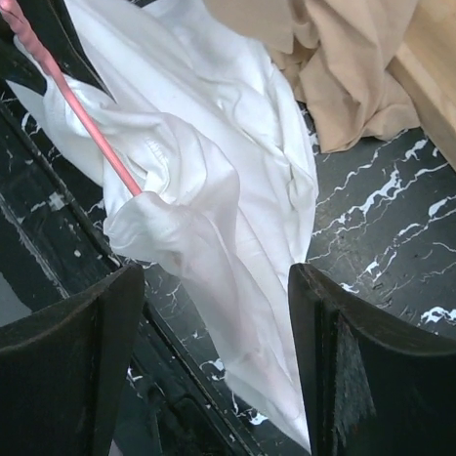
forward distance from the fingertips along the tool axis to the beige garment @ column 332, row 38 = 29.4 centimetres
the beige garment side-to-side offset from the gripper axis = 10.7 centimetres right
